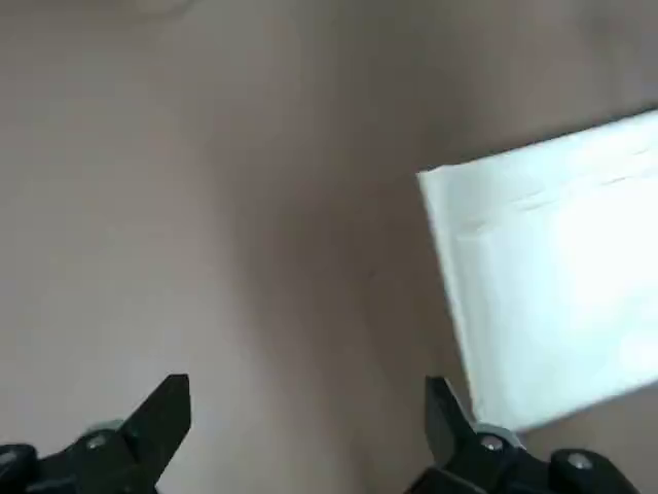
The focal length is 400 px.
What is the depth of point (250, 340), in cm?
35.0
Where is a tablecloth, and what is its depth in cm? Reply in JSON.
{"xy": [555, 289], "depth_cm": 38.4}
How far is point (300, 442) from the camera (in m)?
0.36
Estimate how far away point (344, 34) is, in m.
0.36
